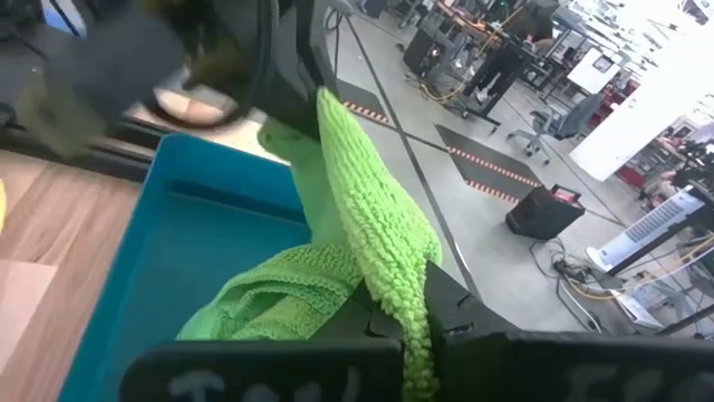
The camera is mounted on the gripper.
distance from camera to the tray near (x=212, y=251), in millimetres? About 345 millimetres.
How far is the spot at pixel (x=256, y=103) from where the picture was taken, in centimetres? I'd say 18.7 centimetres.
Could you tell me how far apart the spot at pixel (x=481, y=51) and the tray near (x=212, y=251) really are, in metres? My estimate is 4.120 metres.
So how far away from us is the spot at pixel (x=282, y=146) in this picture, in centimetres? It's about 21.4 centimetres away.
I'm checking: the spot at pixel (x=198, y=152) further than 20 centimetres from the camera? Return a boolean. True
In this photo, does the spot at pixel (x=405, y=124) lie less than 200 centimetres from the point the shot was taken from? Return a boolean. False
